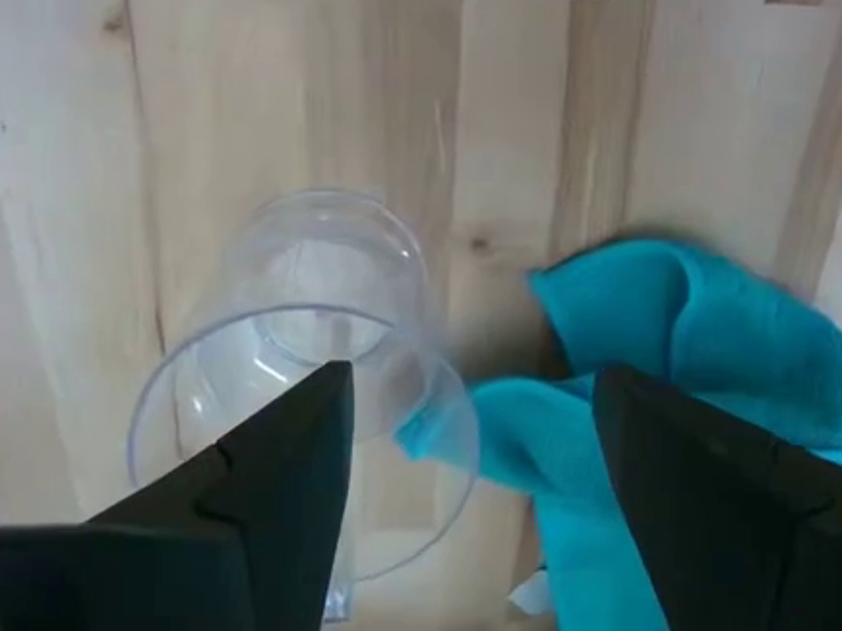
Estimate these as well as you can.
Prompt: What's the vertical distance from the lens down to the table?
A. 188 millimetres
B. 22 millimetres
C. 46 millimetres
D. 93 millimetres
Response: A. 188 millimetres

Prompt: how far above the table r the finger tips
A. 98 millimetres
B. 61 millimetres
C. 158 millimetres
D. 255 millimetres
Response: A. 98 millimetres

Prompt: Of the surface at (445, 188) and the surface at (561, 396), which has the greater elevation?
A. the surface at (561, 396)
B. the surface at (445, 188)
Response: A. the surface at (561, 396)

